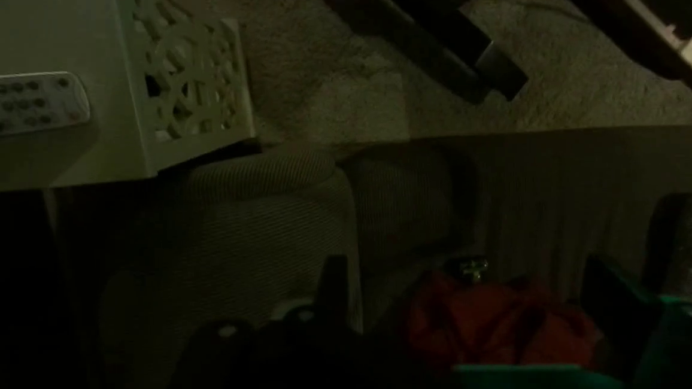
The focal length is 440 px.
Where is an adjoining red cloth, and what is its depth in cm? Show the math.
Location: (480, 324)
Opposite edges: (409, 316), (595, 334)
Apparent size = √((595 - 409)² + (334 - 316)²) = 187 px
True size ≈ 33.4 cm
Distance from the camera = focal length · true size / apparent size = 440 · 33.4 / 187 = 78.6 cm
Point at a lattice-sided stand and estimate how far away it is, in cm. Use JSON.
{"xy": [155, 60], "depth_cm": 47.7}
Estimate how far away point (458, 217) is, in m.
0.818
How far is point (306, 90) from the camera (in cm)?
118.1
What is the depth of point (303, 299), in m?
0.574
